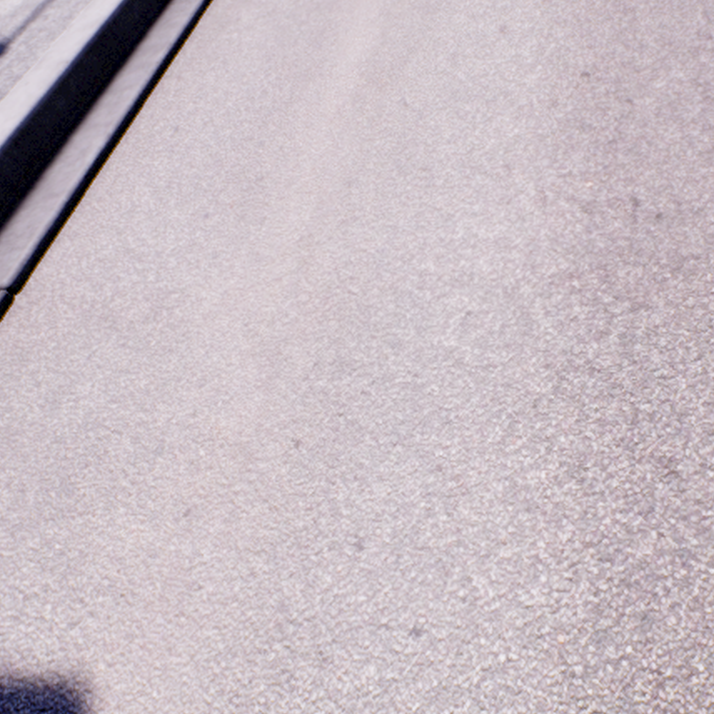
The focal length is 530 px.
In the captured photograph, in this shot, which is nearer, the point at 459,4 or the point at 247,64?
the point at 459,4

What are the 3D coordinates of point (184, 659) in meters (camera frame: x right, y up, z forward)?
(-0.47, -0.85, 1.55)

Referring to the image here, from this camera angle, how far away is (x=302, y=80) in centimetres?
317

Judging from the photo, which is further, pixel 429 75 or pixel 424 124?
pixel 429 75

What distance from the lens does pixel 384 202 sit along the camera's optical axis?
234cm

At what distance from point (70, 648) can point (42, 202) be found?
94.7 inches

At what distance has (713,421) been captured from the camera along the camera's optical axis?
4.53 feet

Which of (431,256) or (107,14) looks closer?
(431,256)

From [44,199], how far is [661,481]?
333 cm

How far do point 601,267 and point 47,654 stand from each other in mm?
2141

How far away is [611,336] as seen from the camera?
5.34 ft

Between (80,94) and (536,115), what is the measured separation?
296 cm

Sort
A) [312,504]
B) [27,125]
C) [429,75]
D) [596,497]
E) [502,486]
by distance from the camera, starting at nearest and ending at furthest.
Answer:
[596,497] < [502,486] < [312,504] < [429,75] < [27,125]

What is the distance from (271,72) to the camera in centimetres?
335

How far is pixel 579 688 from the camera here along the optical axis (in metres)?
1.18

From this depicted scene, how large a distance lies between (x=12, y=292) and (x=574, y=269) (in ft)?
8.66

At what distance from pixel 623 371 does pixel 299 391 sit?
1.08 m

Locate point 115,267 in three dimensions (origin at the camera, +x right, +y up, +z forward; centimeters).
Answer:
(-113, 43, 271)

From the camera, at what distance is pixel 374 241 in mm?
2231

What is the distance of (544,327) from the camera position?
173 centimetres

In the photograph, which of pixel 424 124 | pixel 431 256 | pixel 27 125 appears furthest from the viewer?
pixel 27 125

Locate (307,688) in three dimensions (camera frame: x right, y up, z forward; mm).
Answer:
(-119, -854, 1391)

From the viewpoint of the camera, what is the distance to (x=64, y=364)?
2434mm
